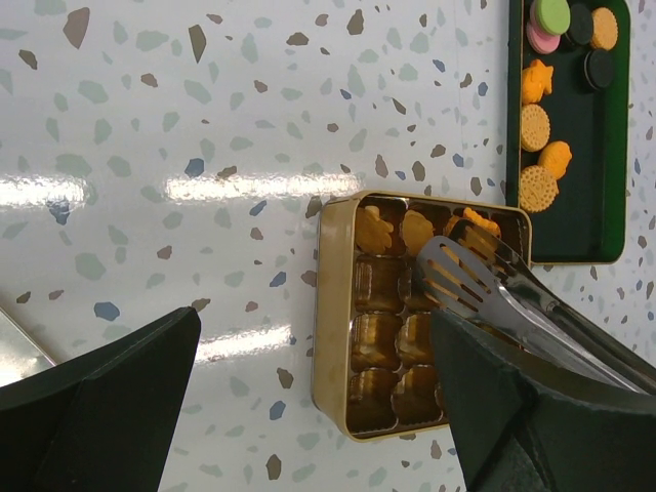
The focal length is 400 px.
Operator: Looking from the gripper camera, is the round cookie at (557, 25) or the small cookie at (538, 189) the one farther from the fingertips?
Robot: round cookie
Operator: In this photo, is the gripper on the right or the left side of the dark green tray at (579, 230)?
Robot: left
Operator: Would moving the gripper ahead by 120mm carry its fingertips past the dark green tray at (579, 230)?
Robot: no
